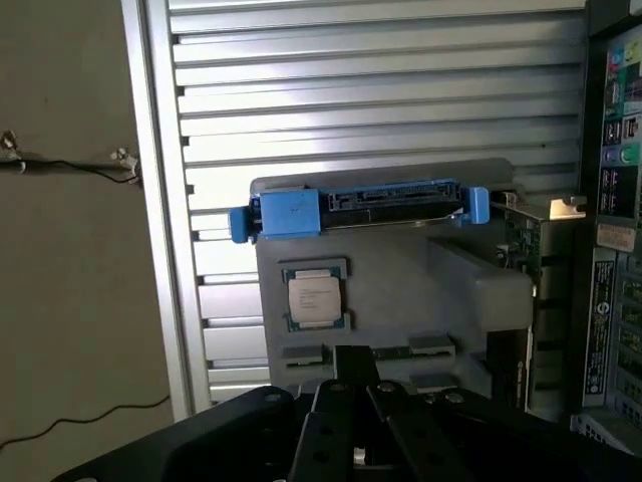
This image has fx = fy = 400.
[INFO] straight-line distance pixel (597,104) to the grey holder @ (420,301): 20.4 cm.
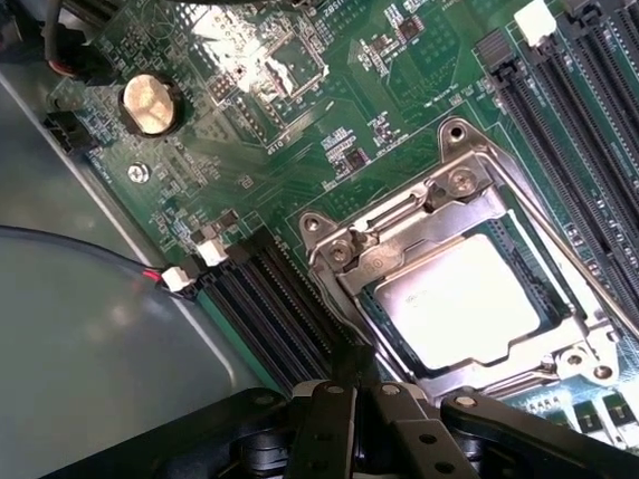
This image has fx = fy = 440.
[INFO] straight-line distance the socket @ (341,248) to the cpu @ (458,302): 4.3 cm.
